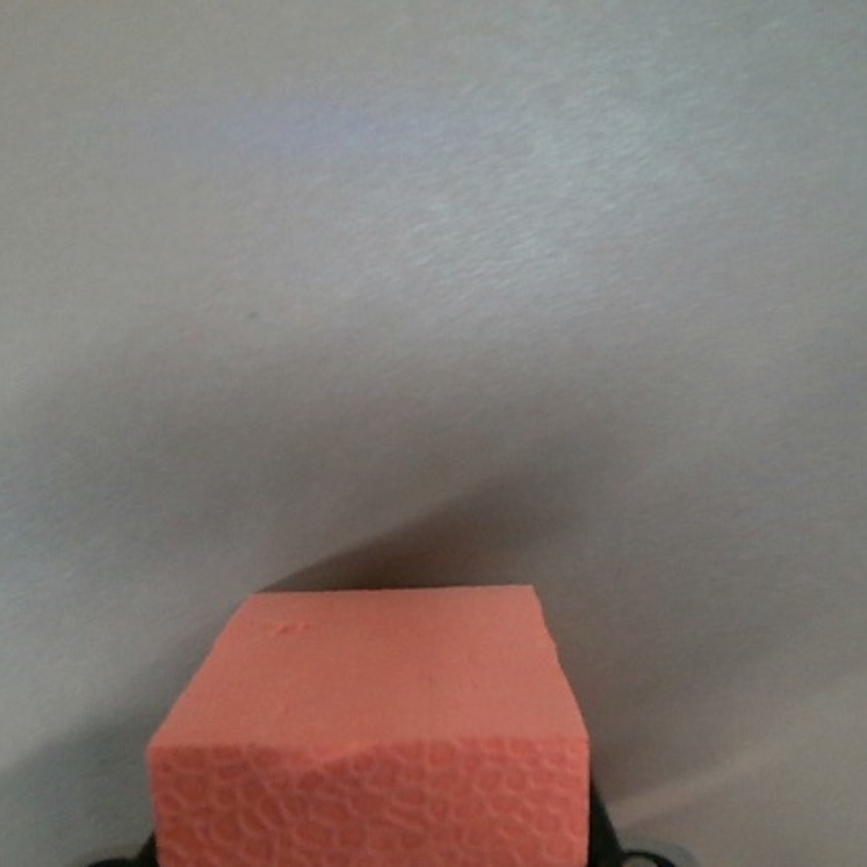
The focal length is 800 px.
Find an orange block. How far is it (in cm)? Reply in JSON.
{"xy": [370, 755], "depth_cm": 10.4}
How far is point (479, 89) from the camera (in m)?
0.14
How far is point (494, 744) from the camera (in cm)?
10.4
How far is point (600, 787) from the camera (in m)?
0.17
